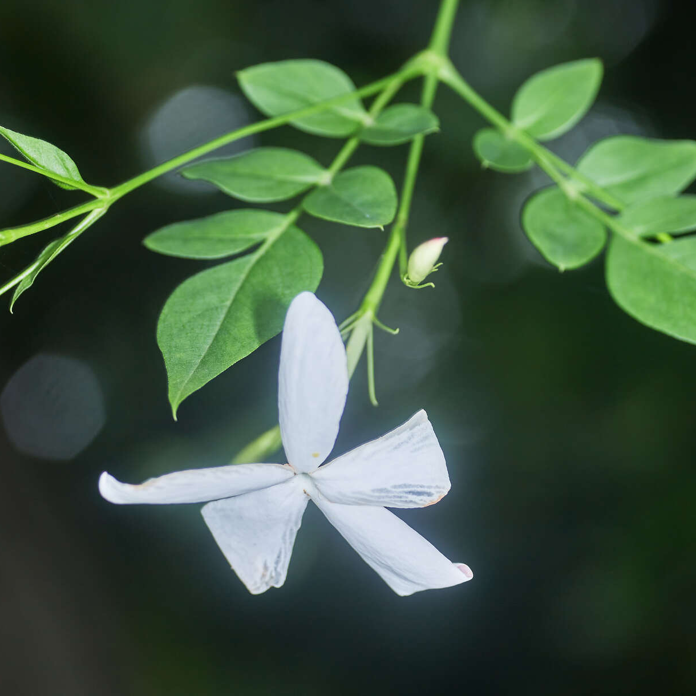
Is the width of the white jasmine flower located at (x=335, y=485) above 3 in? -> nope
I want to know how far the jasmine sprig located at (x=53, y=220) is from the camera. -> approximately 4 in
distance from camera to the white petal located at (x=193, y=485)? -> approximately 4 in
